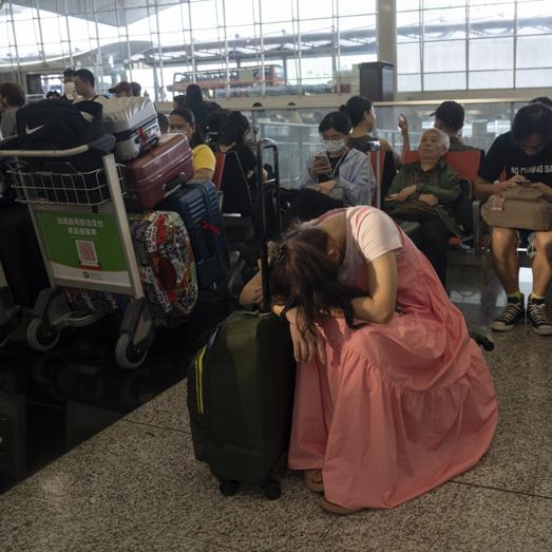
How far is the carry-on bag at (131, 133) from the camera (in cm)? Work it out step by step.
Edges: (129, 96), (129, 160)
Actual size ≈ 32.7 cm
Size in the image = 160 − 96 = 64 px
Focal length ≈ 590 px
Distance from the camera = focal length × actual size / size in the image = 590 × 32.7 / 64 = 301.5 cm
